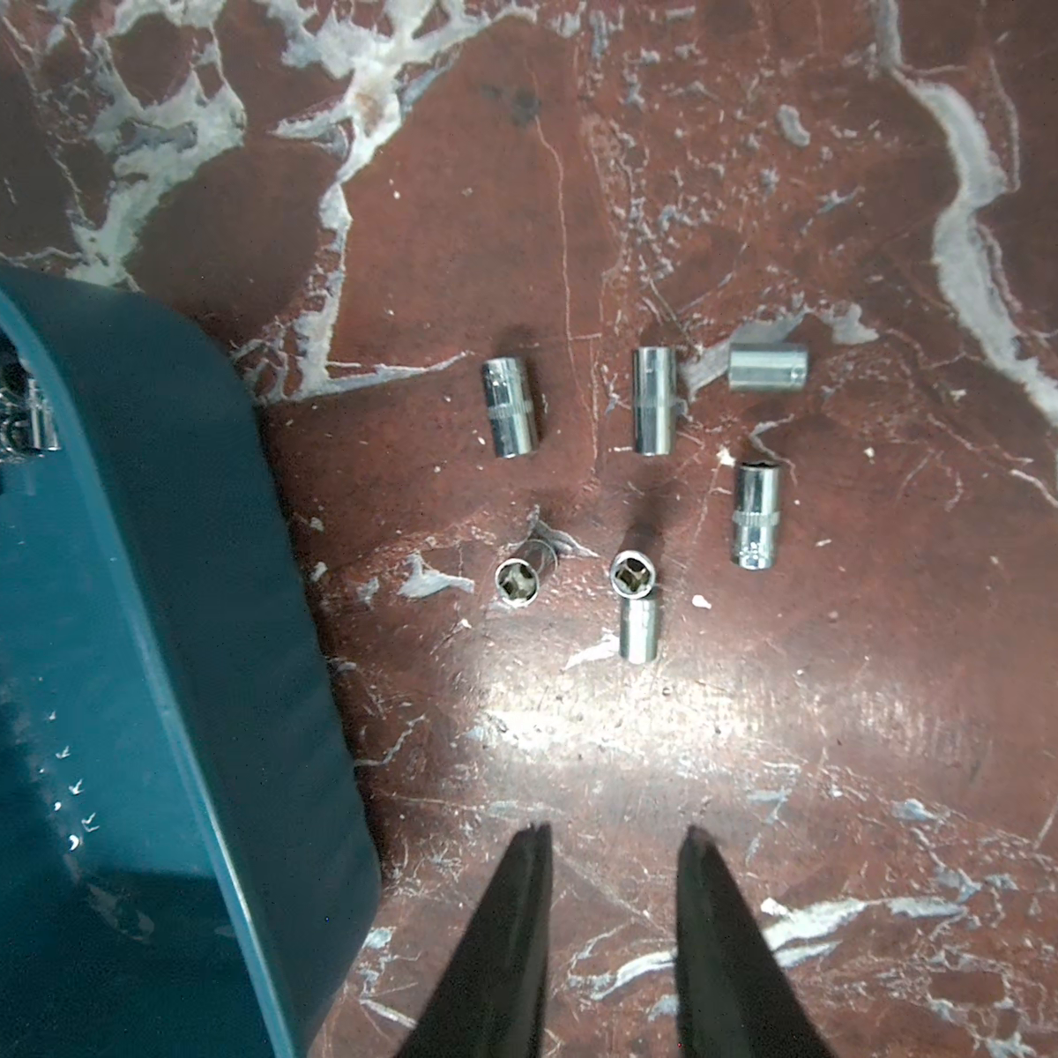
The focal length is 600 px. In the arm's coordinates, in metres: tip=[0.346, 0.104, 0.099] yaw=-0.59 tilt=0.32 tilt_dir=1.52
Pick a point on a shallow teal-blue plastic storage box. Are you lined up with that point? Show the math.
Shallow teal-blue plastic storage box: at (78, 865)
Where the gripper would land: (657, 652)
Gap right in the picture ≈ -0.234 m
Gap up in the picture ≈ -0.107 m
Picture right, in the arm's axes = (cos(yaw), sin(yaw)) = (cos(-0.59), sin(-0.59)) = (0.831, -0.556)
Picture up, in the arm's axes = (-sin(yaw), cos(yaw)) = (0.556, 0.831)
Move = gap right × picture right + gap up × picture up = -0.234 × (0.831, -0.556) + (-0.107) × (0.556, 0.831) = (-0.254, 0.041) m
Goal = tip + move = (0.346, 0.104) + (-0.254, 0.041) = (0.092, 0.145) m
Distance to move = √((-0.254)² + 0.041²) = 0.257 m
Lined up (within 0.02 m)? 0.257 ≥ 0.02, so no
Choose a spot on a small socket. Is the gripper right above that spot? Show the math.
Small socket: at (630, 567)
Where the gripper would land: (657, 652)
Gap right in the picture ≈ -0.006 m
Gap up in the picture ≈ 0.026 m
Picture right, in the arm's axes = (cos(yaw), sin(yaw)) = (cos(-0.59), sin(-0.59)) = (0.831, -0.556)
Picture up, in the arm's axes = (-sin(yaw), cos(yaw)) = (0.556, 0.831)
Move = gap right × picture right + gap up × picture up = -0.006 × (0.831, -0.556) + 0.026 × (0.556, 0.831) = (0.009, 0.025) m
Goal = tip + move = (0.346, 0.104) + (0.009, 0.025) = (0.355, 0.129) m
Distance to move = √(0.009² + 0.025²) = 0.027 m
Lined up (within 0.02 m)? 0.027 ≥ 0.02, so no
